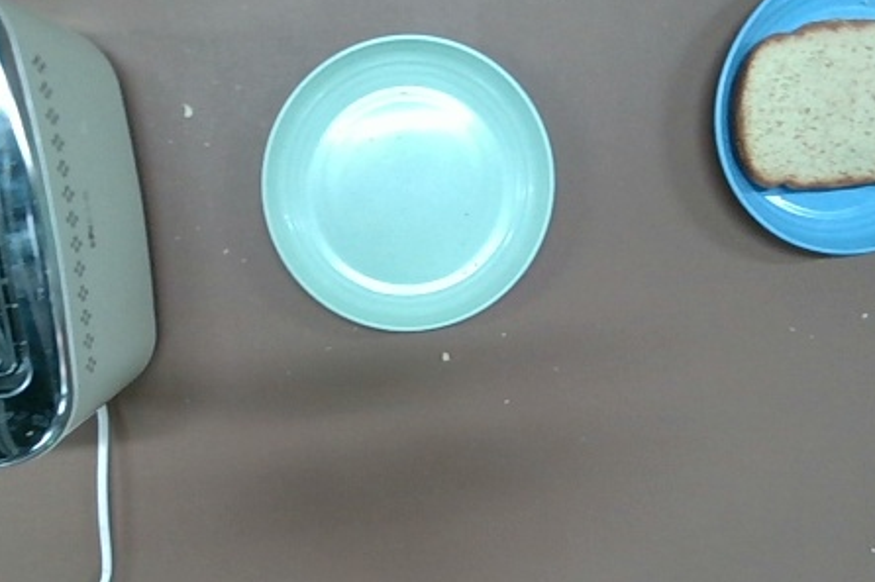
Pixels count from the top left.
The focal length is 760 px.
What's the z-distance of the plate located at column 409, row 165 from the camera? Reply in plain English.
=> Somewhere near 531 millimeters.
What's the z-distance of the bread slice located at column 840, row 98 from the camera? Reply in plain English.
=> Somewhere near 507 millimeters.
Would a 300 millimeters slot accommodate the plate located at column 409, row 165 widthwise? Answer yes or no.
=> yes
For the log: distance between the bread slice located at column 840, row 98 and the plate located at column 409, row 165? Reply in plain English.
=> Roughly 293 millimeters in a straight line.
